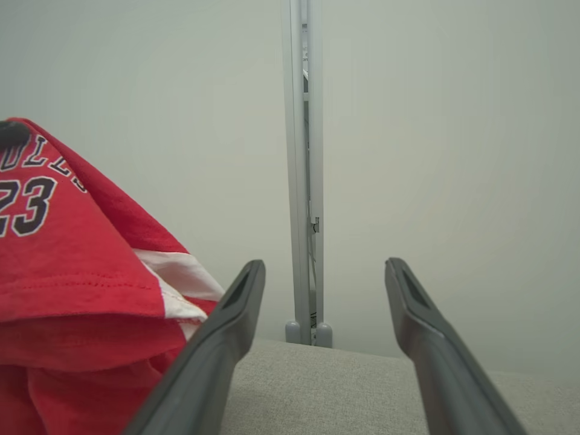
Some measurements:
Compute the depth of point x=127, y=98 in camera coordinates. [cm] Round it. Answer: 75
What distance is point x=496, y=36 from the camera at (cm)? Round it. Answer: 47
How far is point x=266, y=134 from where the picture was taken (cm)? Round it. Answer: 65
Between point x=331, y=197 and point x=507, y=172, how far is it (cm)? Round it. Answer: 33
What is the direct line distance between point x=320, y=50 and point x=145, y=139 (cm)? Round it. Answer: 45
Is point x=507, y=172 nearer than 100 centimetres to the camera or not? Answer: yes
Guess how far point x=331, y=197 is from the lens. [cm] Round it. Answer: 63
